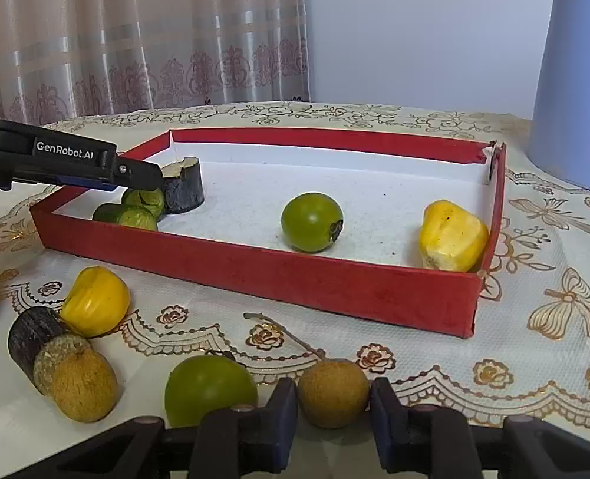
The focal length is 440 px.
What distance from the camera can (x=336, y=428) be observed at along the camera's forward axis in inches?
5.47

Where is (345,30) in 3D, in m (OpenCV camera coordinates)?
(0.136, -0.630, 1.207)

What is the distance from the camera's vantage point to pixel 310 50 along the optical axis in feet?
4.373

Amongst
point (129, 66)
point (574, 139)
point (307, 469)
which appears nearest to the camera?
point (307, 469)

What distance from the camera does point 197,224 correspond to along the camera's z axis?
0.308 m

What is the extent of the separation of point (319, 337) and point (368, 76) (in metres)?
1.165

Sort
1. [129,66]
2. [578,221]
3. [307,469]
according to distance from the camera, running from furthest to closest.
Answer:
1. [129,66]
2. [578,221]
3. [307,469]

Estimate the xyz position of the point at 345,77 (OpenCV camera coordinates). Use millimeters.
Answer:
(144, -499, 1280)

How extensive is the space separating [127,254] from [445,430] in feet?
0.733

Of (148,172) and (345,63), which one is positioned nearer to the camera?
(148,172)

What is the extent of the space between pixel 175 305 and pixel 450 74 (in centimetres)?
104.2

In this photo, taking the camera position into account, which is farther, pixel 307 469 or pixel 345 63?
pixel 345 63

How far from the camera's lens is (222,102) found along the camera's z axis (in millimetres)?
1277

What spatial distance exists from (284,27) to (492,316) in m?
1.321

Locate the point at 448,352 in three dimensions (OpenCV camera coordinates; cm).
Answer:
(6.8, 5.0, 18.3)

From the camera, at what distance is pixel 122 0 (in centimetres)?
92.7

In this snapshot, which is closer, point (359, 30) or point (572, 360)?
point (572, 360)

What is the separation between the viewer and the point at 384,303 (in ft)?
0.636

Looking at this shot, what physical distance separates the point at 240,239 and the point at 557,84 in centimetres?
32.2

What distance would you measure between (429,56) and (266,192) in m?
0.919

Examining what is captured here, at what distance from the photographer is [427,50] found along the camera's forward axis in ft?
3.459

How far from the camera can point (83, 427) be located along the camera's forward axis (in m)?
0.159

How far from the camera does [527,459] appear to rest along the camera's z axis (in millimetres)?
62
